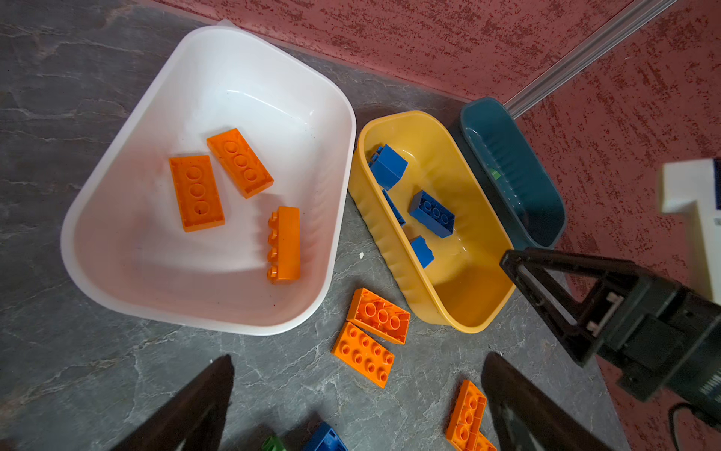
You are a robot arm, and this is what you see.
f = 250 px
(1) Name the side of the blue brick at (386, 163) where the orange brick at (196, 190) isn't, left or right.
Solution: right
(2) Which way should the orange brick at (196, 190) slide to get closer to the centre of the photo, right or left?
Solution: right
